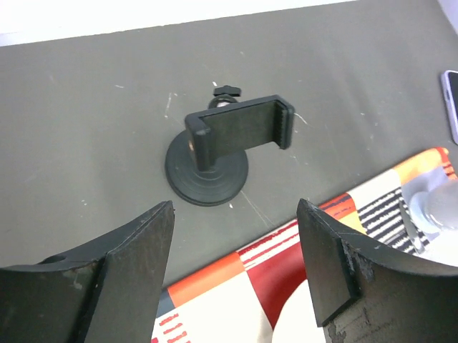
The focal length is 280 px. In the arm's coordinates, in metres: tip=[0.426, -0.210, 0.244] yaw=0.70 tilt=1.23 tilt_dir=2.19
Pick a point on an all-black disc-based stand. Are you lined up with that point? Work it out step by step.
All-black disc-based stand: pixel (205, 158)
Where the gripper would land, going straight down: (198, 245)
Error right in the picture ~ -0.014 m, ignoring height (the point only appears right of the landing spot because of the viewpoint)
Error up in the picture ~ 0.038 m
Picture right, in the arm's axes = (cos(yaw), sin(yaw)) = (cos(0.70), sin(0.70)) = (0.765, 0.644)
Picture up, in the arm's axes = (-sin(yaw), cos(yaw)) = (-0.644, 0.765)
Move = error right * picture right + error up * picture up = -0.014 * (0.765, 0.644) + 0.038 * (-0.644, 0.765) = (-0.035, 0.020) m
Target = tip + move = (0.426, -0.210) + (-0.035, 0.020) = (0.391, -0.190) m
Length of the move = sqrt((-0.035)**2 + 0.020**2) = 0.040 m
Lined up (within 0.02 m)? 0.040 >= 0.02, so no
